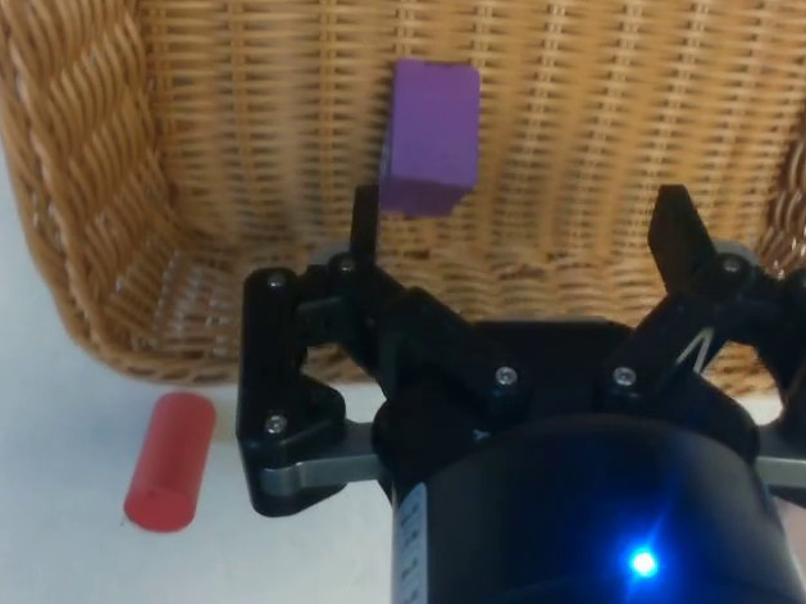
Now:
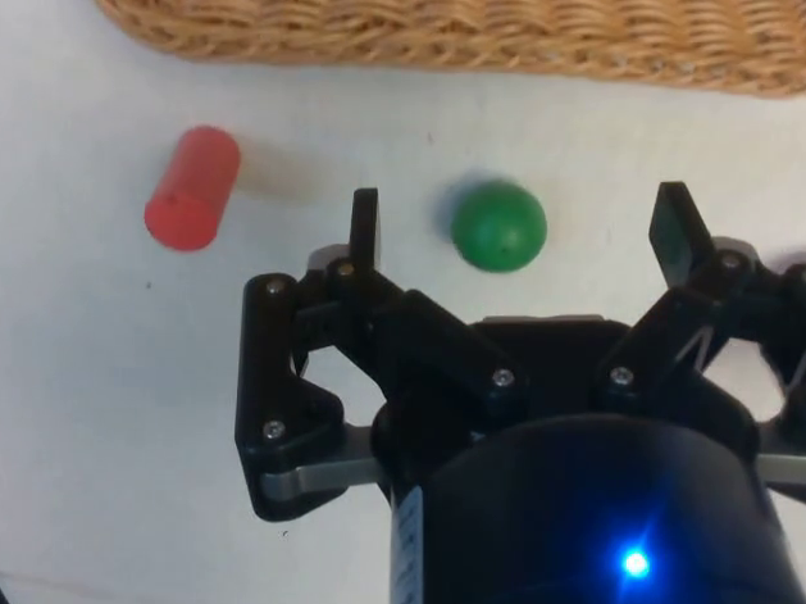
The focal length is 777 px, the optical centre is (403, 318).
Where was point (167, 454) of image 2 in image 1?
out of view
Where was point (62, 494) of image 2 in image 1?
out of view
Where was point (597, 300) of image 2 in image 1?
hidden
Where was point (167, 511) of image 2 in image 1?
out of view
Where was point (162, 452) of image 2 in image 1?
out of view
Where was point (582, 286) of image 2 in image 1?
hidden
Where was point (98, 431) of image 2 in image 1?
out of view
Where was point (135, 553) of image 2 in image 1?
out of view
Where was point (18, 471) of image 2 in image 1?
out of view
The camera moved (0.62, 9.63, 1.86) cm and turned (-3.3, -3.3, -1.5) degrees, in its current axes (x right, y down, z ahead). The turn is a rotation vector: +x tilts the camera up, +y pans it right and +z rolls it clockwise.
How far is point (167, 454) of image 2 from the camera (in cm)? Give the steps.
Match in image 1: out of view, so can't triangulate
Depth by eye: about 49.1 cm
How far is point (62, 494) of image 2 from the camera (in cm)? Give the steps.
Match in image 1: out of view, so can't triangulate
Depth by eye: about 51.5 cm
